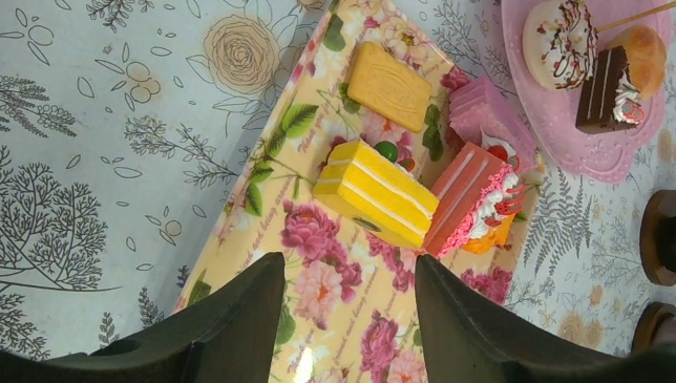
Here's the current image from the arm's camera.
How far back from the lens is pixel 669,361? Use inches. About 1.3 inches
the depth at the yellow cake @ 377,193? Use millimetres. About 236 millimetres
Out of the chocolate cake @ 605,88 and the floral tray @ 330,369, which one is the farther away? The chocolate cake
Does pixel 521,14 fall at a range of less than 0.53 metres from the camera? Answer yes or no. Yes
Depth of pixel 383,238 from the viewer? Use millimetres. About 263 millimetres
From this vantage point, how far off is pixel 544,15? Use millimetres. About 324 millimetres
